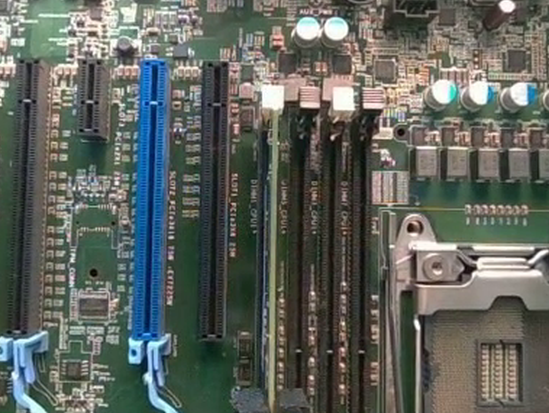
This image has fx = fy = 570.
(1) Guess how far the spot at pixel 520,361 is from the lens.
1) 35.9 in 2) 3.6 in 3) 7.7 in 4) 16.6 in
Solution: 3)
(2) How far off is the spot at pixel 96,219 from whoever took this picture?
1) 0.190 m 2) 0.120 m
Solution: 1)
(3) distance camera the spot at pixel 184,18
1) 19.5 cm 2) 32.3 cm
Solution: 1)
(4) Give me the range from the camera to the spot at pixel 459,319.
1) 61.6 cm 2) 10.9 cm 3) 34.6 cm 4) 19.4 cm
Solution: 4)
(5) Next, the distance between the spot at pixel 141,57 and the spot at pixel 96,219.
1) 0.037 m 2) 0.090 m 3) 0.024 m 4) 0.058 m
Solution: 4)
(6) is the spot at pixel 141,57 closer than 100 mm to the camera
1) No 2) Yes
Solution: 1)
